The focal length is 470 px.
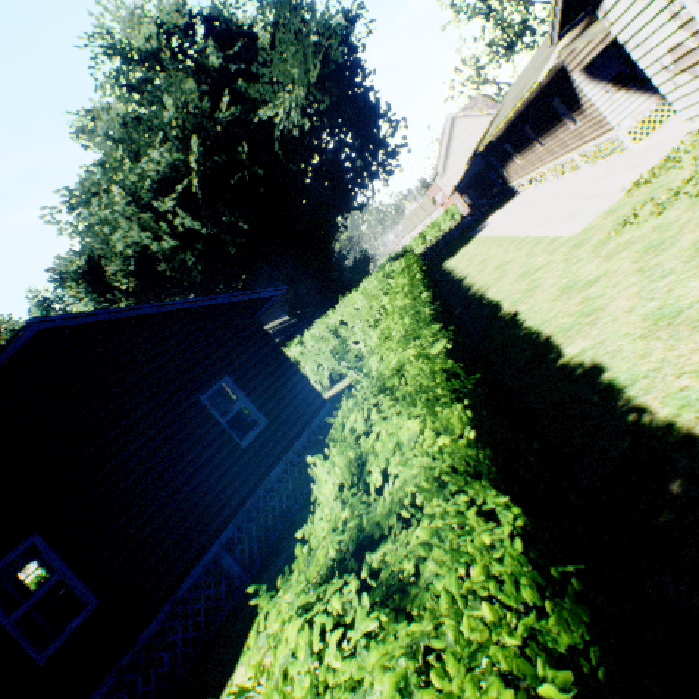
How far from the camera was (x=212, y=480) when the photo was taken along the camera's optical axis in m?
10.6

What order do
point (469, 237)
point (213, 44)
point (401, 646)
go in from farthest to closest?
point (469, 237) → point (213, 44) → point (401, 646)

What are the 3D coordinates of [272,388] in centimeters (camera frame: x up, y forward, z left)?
(-98, 1283, 207)

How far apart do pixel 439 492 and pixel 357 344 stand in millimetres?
20730

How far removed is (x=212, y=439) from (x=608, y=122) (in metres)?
18.0

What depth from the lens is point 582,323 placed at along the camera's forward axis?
8.39 meters

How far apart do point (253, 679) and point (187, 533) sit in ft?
27.0

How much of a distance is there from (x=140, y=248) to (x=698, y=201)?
27.7 meters

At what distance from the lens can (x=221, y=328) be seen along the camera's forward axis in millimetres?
12641

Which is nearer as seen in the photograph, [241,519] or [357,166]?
[241,519]

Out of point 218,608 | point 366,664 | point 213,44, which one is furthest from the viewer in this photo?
point 213,44

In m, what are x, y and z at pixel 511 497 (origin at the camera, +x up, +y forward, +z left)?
(-0.83, 2.81, -0.94)

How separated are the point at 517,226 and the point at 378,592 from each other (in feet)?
75.9

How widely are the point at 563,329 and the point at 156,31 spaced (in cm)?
3320

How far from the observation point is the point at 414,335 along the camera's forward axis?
6110 millimetres

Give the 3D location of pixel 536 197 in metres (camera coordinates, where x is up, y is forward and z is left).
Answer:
(8.92, 26.45, -10.91)

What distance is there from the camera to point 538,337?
9.40 metres

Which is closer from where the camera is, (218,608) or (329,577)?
(329,577)

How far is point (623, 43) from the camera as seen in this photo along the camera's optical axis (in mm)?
9262

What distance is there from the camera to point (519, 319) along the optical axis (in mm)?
11139

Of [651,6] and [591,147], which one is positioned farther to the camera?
[591,147]

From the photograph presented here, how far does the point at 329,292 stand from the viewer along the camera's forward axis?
35246 mm

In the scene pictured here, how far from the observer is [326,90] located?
25886mm
